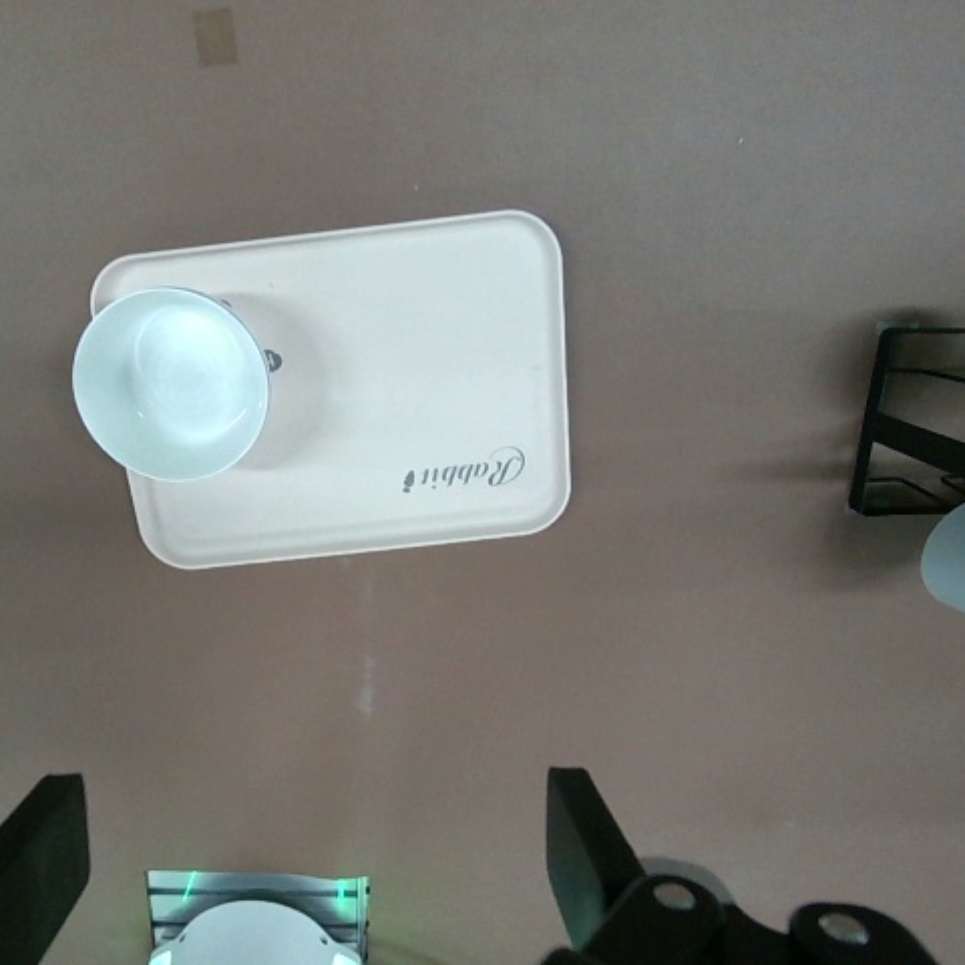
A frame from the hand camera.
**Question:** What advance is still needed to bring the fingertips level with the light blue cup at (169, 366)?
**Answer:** 14.1in

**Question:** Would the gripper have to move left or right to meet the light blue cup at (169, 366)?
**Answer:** Left

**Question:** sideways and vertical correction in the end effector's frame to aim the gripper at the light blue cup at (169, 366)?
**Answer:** 4.8in left and 4.4in up

